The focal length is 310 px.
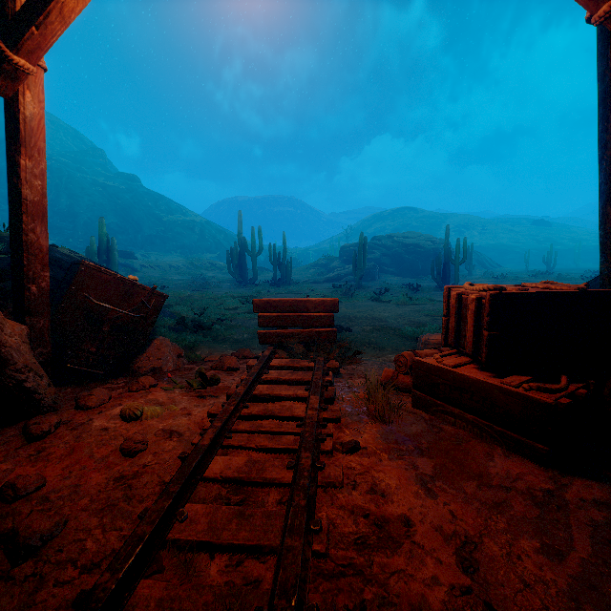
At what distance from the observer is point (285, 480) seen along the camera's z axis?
1.88 m

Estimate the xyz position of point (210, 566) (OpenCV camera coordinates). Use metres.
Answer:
(-0.44, 1.20, 1.40)

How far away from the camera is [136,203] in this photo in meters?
51.8

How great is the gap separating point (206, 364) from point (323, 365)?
190cm

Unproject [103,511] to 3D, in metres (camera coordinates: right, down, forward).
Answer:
(-1.09, 1.11, 1.66)

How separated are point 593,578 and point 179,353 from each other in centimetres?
437

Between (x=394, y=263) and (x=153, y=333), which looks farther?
(x=394, y=263)

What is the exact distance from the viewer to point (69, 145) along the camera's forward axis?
6825cm

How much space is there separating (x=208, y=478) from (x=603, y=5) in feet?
13.7

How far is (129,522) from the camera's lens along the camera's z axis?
1593 mm

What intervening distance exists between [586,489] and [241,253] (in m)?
23.3

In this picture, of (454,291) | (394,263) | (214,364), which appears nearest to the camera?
(454,291)

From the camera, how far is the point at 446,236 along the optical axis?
60.6 ft

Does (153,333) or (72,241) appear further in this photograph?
(72,241)

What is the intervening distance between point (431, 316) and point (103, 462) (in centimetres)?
952

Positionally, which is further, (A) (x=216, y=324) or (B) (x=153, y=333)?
(A) (x=216, y=324)

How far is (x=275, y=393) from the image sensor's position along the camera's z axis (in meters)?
3.05

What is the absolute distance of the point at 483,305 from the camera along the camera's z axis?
2.39 metres

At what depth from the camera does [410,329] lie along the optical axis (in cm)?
763

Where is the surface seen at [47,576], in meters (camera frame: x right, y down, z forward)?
(-1.11, 1.16, 1.31)

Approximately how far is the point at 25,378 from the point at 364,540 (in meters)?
2.84

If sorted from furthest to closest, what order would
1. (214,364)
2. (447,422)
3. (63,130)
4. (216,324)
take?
(63,130)
(216,324)
(214,364)
(447,422)

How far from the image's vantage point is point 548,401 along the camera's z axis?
6.19 feet
